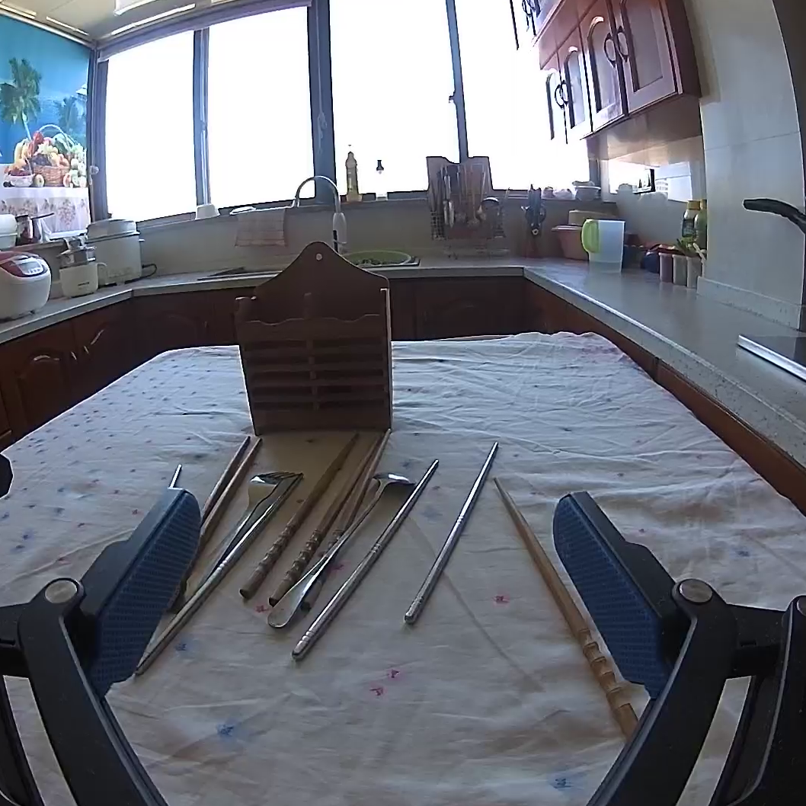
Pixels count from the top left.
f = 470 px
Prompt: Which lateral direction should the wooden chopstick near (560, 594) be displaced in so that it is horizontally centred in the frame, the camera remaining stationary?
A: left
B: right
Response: A

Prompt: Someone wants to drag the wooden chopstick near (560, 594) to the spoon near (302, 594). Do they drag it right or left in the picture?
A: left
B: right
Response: A

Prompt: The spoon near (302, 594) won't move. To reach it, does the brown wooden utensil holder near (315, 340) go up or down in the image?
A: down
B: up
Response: A

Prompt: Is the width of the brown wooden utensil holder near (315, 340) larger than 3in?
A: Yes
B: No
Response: A

